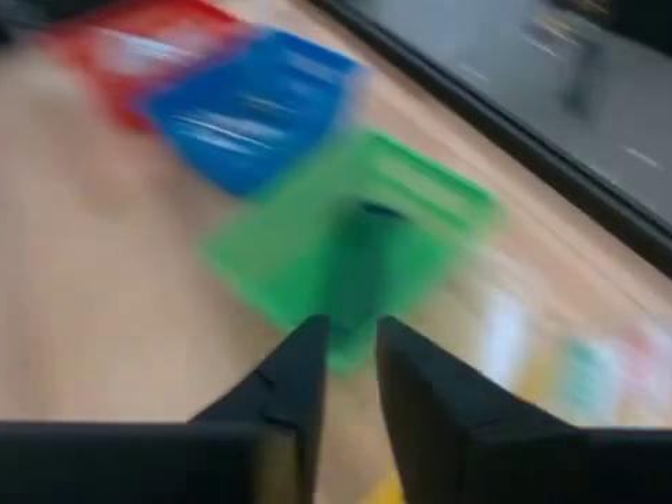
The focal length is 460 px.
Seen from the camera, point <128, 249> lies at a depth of 31 cm.
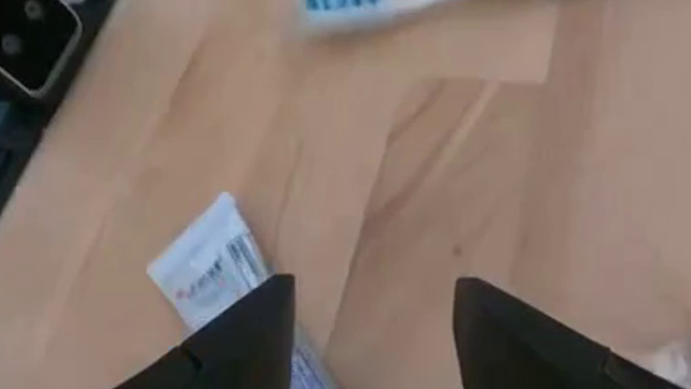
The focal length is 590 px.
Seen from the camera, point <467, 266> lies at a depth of 17 cm.
